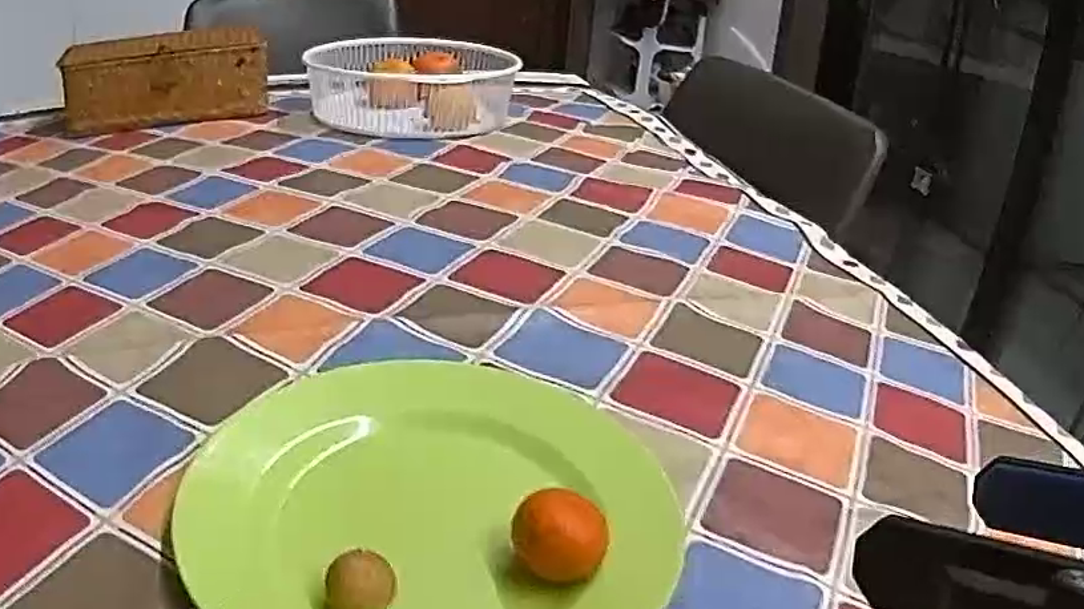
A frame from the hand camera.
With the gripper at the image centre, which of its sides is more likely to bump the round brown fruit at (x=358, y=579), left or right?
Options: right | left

left

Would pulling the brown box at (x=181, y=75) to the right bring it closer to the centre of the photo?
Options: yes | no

yes

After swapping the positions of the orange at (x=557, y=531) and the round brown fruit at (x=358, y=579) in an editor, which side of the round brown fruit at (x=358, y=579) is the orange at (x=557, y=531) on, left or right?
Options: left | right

left

